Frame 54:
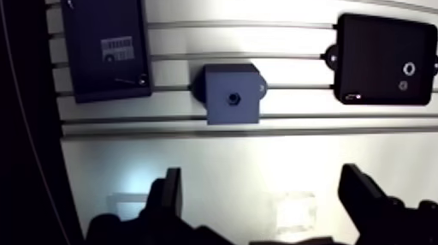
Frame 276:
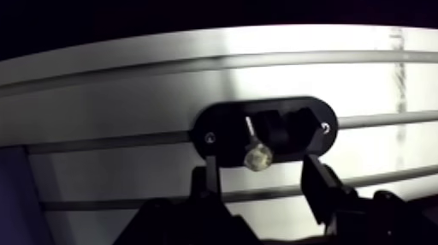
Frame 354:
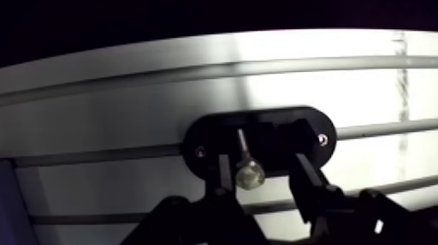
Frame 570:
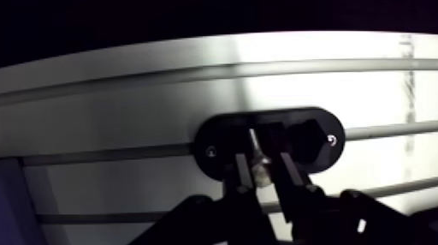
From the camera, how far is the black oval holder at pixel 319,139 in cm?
about 21.2 cm
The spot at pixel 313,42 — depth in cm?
about 21.2 cm
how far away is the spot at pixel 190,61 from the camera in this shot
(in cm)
about 21.1 cm
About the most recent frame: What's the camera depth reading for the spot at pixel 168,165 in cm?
about 22.5 cm
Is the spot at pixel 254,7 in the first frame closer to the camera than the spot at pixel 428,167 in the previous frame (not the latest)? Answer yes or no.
no
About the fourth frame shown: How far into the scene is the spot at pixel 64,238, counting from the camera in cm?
about 23.4 cm
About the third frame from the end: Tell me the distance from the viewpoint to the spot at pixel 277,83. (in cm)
about 22.9 cm
